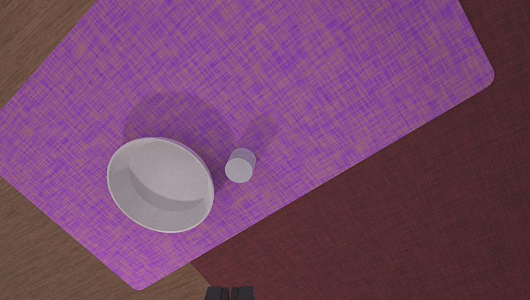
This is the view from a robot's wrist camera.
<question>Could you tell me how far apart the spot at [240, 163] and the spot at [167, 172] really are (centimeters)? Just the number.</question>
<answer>11.5</answer>
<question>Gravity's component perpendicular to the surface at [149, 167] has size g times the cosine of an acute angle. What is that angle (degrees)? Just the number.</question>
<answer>0</answer>
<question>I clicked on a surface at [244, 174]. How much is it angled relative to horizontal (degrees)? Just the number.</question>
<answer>0</answer>
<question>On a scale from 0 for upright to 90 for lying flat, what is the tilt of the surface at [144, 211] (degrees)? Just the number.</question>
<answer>28</answer>
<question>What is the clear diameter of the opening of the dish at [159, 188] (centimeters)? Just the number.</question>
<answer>13.6</answer>
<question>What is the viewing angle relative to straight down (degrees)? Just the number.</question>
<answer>25</answer>
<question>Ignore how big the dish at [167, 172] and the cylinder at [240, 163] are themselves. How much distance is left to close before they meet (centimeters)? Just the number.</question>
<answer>2.1</answer>
